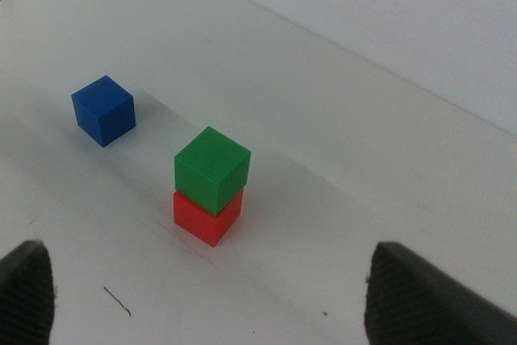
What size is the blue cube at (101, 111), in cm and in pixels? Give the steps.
Real span ≈ 7.1 cm
Endpoints: (80, 125), (130, 94)
Span in the image = √((130 - 80)² + (125 - 94)²) = 59 px
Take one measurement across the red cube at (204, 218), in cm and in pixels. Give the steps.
Real span ≈ 6.3 cm
Endpoints: (174, 219), (236, 218)
Span in the image = √((236 - 174)² + (219 - 218)²) = 62 px
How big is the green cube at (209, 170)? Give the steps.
Real span ≈ 6.5 cm
Endpoints: (190, 198), (231, 140)
Span in the image = √((231 - 190)² + (198 - 140)²) = 71 px
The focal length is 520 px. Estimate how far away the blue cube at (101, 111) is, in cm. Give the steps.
Distance from the camera = focal length × real span / span in the image = 520 × 7.1 / 59 = 62.6 cm
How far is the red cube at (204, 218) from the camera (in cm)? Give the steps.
Distance from the camera = focal length × real span / span in the image = 520 × 6.3 / 62 = 52.8 cm
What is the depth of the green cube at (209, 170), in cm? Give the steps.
Distance from the camera = focal length × real span / span in the image = 520 × 6.5 / 71 = 47.6 cm
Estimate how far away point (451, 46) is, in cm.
61.4
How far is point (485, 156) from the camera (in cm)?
60.1
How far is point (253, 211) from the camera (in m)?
0.548
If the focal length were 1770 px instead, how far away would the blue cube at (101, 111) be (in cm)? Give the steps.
Distance from the camera = focal length × real span / span in the image = 1770 × 7.1 / 59 = 213.0 cm
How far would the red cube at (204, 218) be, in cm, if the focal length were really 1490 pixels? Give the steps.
Distance from the camera = focal length × real span / span in the image = 1490 × 6.3 / 62 = 151.4 cm
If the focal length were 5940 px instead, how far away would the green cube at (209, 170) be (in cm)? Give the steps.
Distance from the camera = focal length × real span / span in the image = 5940 × 6.5 / 71 = 543.8 cm
